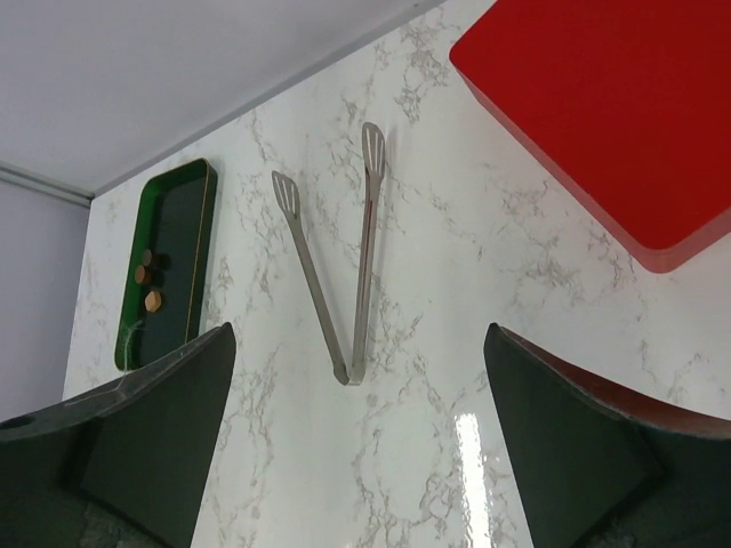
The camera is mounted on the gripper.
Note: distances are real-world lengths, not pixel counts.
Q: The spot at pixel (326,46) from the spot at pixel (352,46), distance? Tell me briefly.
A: Approximately 40 millimetres.
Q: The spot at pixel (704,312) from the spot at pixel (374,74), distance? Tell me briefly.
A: Approximately 411 millimetres.
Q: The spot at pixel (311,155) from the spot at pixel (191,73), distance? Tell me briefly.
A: Approximately 227 millimetres.
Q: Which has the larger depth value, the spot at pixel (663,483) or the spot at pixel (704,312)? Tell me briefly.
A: Probably the spot at pixel (704,312).
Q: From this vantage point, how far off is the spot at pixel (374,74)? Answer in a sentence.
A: I'd say 528 millimetres.
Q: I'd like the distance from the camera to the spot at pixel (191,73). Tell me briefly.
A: About 619 millimetres from the camera.
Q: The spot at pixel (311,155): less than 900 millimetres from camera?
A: Yes.
